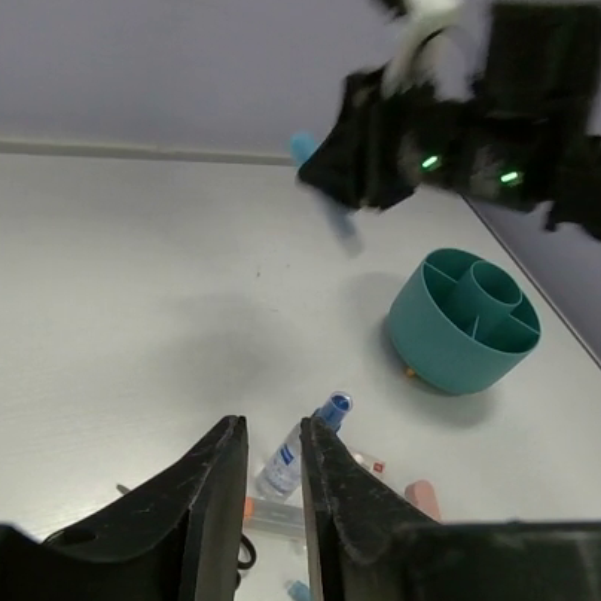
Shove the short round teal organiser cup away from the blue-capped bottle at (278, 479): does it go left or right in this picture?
right
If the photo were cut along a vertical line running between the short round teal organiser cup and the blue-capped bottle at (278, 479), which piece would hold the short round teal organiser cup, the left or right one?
right
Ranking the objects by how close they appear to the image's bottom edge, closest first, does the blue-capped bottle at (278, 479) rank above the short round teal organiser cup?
yes
